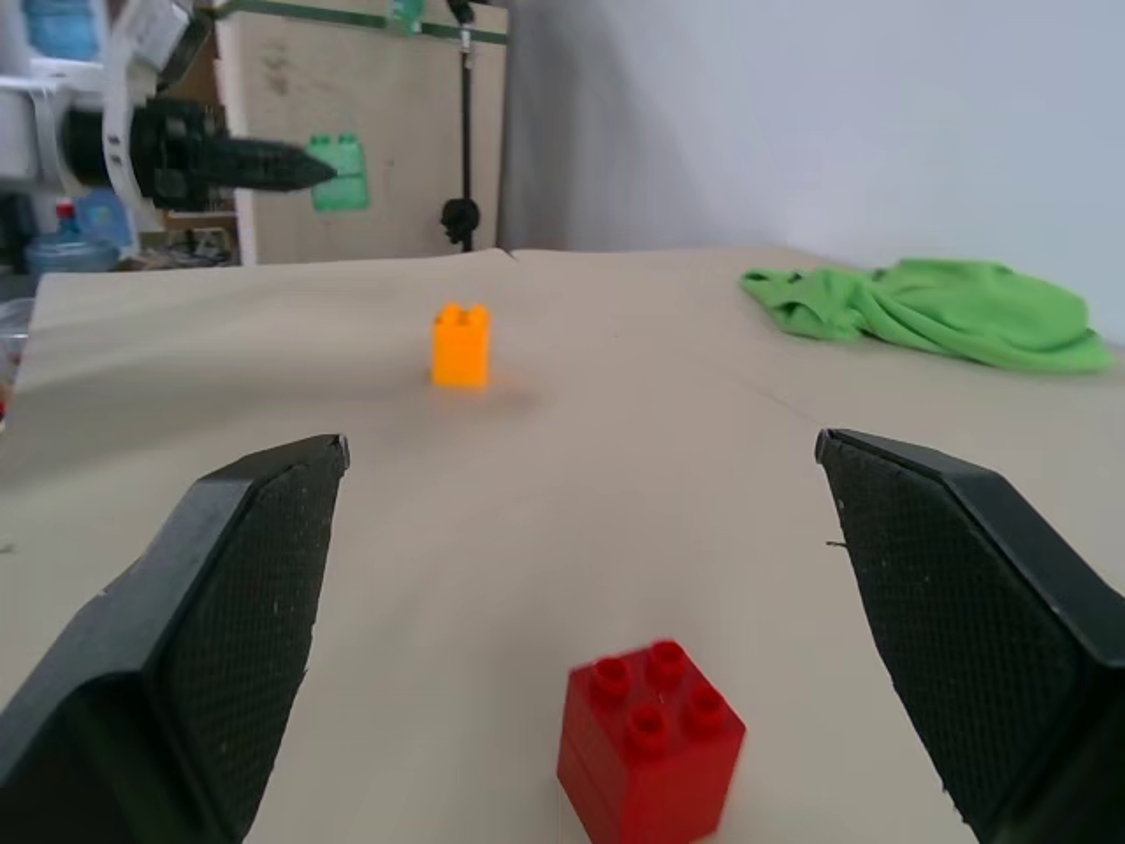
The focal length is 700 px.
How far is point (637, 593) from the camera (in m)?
0.258
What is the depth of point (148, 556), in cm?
6.5
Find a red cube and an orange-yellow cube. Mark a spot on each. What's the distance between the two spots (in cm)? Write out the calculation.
Red cube: pixel (651, 746), depth ≈ 15.1 cm
Orange-yellow cube: pixel (459, 326), depth ≈ 41.2 cm
Gap in the image plane ≈ 14.7 cm
Depth gap = 41.2 - 15.1 = 26.1 cm
Straight-line distance = sqrt(gap in the image plane^2 + depth gap^2) = sqrt(14.7^2 + 26.1^2) = 30.0 cm
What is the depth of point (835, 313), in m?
0.577
